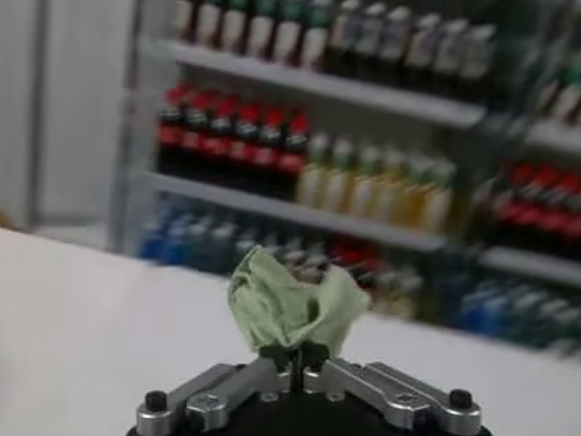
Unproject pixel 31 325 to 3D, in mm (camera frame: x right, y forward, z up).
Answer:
(-267, 452, -110)

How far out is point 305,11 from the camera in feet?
4.053

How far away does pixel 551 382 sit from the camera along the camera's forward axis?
57.5 cm

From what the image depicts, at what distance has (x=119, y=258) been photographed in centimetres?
61.6

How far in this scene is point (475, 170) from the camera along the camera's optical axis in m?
1.244

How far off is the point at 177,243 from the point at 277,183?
1.145 feet

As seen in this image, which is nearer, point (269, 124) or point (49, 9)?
point (269, 124)

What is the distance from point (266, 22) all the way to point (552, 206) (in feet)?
3.092

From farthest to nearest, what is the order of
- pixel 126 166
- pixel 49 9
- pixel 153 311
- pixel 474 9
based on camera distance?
pixel 49 9, pixel 474 9, pixel 126 166, pixel 153 311

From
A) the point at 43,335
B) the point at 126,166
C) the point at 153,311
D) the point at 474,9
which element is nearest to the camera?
the point at 43,335

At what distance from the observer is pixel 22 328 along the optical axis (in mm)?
444

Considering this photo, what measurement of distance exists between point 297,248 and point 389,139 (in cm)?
48.9

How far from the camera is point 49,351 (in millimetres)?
424

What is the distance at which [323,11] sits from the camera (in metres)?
1.239

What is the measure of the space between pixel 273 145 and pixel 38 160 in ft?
4.028

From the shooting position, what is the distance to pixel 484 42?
125.1cm

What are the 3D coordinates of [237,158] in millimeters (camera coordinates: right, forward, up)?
(-152, 1304, 168)

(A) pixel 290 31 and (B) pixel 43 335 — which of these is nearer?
(B) pixel 43 335

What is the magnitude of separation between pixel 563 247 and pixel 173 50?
48.51 inches

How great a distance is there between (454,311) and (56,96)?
5.622ft

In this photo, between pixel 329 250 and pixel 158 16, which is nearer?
pixel 158 16

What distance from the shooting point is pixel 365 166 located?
1.317 metres

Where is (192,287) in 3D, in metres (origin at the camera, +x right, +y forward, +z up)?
(-0.128, 0.591, -0.091)
